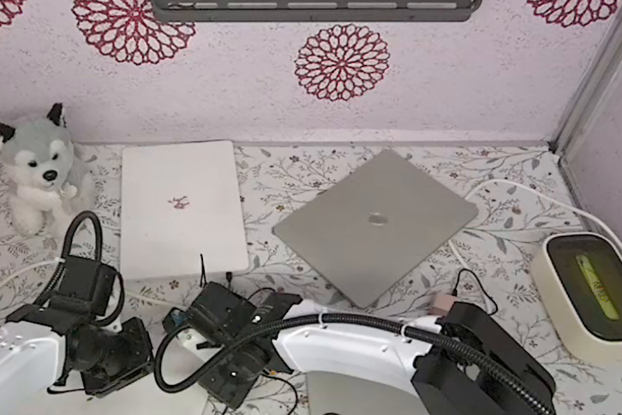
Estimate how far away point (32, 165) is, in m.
0.974
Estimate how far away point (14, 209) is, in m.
1.081
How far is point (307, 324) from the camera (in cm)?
64.6
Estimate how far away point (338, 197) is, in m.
1.154
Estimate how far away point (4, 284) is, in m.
1.031
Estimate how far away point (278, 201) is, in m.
1.158
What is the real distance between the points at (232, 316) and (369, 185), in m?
0.537
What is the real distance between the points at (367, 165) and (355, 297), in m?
0.299
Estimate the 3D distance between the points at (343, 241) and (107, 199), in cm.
42.7
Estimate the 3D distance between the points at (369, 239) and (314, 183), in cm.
15.6
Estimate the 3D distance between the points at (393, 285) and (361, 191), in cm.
20.9
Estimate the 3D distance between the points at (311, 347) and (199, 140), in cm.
70.3
